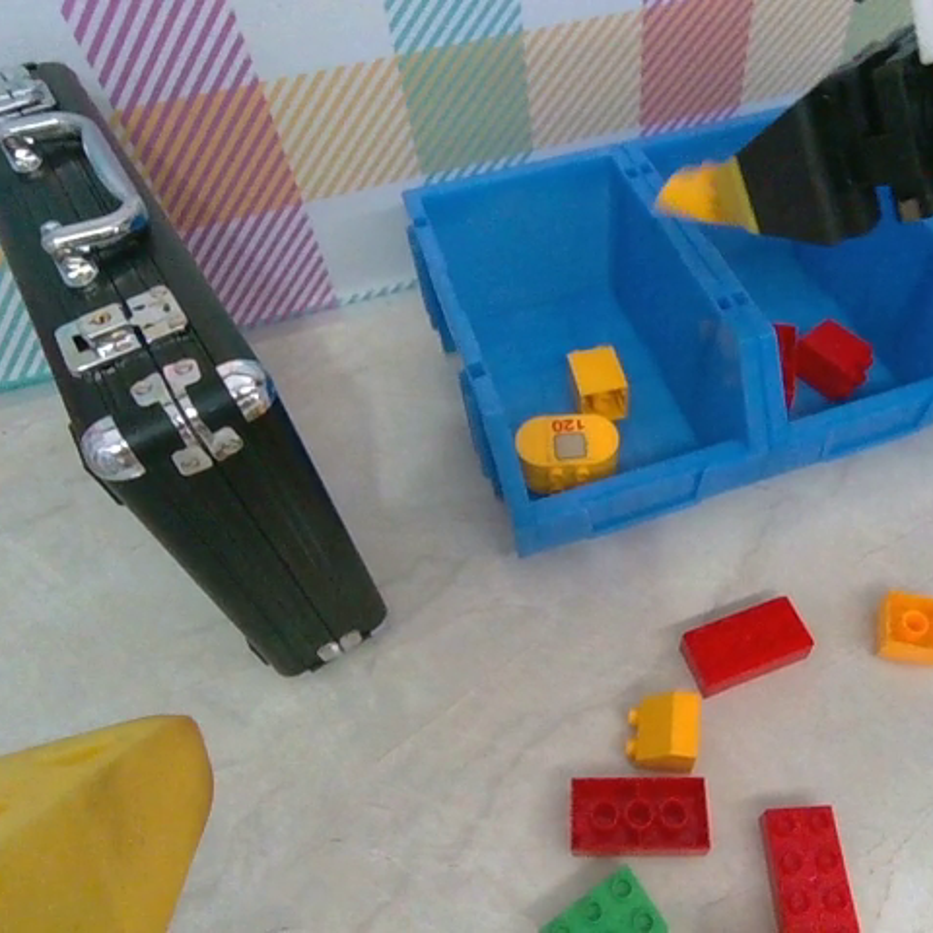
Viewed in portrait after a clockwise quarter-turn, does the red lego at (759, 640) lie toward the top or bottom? bottom
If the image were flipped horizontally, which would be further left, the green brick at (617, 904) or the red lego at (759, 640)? the red lego
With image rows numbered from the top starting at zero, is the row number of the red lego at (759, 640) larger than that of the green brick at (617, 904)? no
